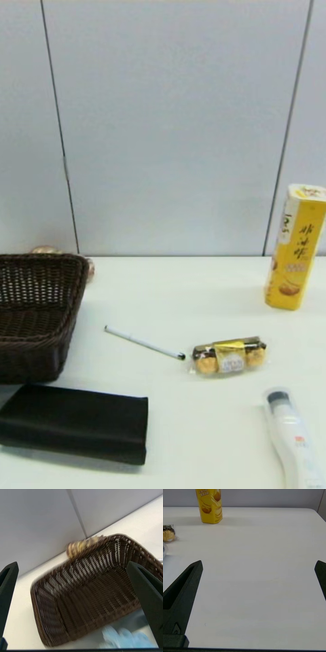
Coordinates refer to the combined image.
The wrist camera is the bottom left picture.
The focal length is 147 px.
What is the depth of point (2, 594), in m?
0.087
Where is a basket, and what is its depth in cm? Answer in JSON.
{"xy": [75, 567], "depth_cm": 42.7}
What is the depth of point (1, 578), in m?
0.099
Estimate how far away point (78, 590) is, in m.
0.450
